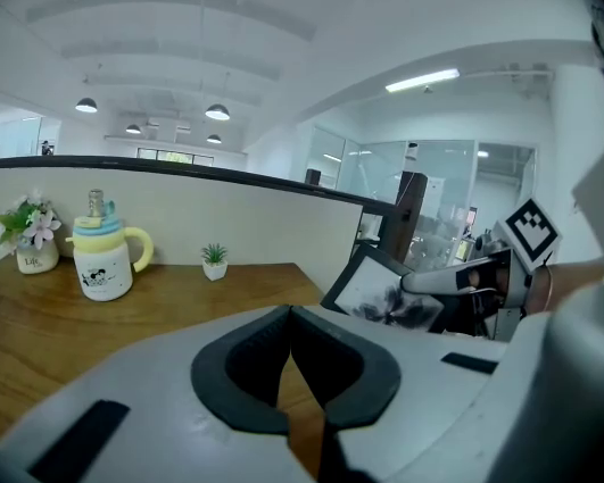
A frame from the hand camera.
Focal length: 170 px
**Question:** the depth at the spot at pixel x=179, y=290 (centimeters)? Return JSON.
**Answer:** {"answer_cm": 33.4}

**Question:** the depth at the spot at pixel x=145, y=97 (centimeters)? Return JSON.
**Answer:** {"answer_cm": 249.0}

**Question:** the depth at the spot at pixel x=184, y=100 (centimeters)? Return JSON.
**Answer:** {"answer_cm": 308.6}

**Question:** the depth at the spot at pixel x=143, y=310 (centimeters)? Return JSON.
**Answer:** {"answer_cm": 24.5}

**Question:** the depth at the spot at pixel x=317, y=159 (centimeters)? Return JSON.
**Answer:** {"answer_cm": 337.2}

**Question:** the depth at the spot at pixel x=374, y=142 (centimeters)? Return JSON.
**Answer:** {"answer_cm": 328.5}

